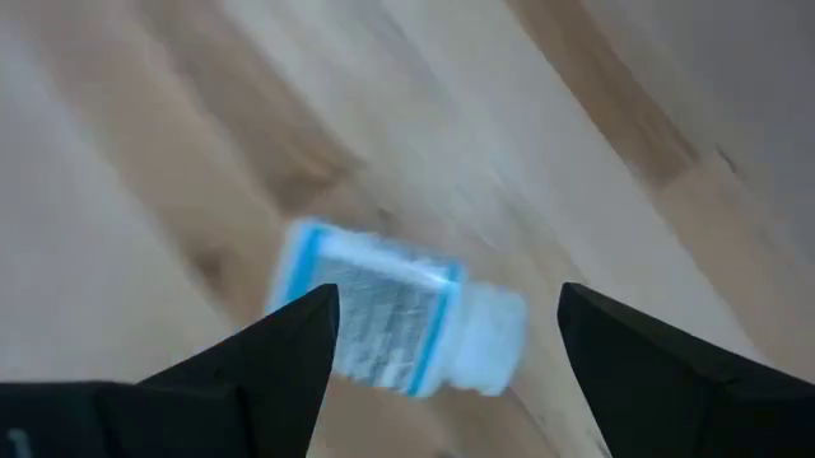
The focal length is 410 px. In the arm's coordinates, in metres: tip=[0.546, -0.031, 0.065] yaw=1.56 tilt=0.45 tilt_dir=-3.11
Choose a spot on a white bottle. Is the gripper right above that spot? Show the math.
White bottle: at (403, 293)
Going straight down, the gripper lands at: (441, 290)
Offset right in the picture ≈ -0.014 m
Offset up in the picture ≈ 0.001 m
Picture right, in the arm's axes = (cos(yaw), sin(yaw)) = (cos(1.56), sin(1.56)) = (0.011, 1.000)
Picture up, in the arm's axes = (-sin(yaw), cos(yaw)) = (-1.000, 0.011)
Move = offset right × picture right + offset up × picture up = -0.014 × (0.011, 1.000) + 0.001 × (-1.000, 0.011) = (-0.001, -0.014) m
New position = tip + move = (0.546, -0.031) + (-0.001, -0.014) = (0.545, -0.045) m
Distance to move = √((-0.001)² + (-0.014)²) = 0.014 m
Lined up (within 0.02 m)? 0.014 < 0.02, so yes
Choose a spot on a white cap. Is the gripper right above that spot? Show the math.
White cap: at (485, 361)
Going straight down, the gripper lands at: (441, 290)
Offset right in the picture ≈ 0.019 m
Offset up in the picture ≈ -0.030 m
Picture right, in the arm's axes = (cos(yaw), sin(yaw)) = (cos(1.56), sin(1.56)) = (0.011, 1.000)
Picture up, in the arm's axes = (-sin(yaw), cos(yaw)) = (-1.000, 0.011)
Move = offset right × picture right + offset up × picture up = 0.019 × (0.011, 1.000) + (-0.030) × (-1.000, 0.011) = (0.030, 0.019) m
New position = tip + move = (0.546, -0.031) + (0.030, 0.019) = (0.576, -0.012) m
Distance to move = √(0.030² + 0.019²) = 0.036 m
Lined up (within 0.02 m)? 0.036 ≥ 0.02, so no
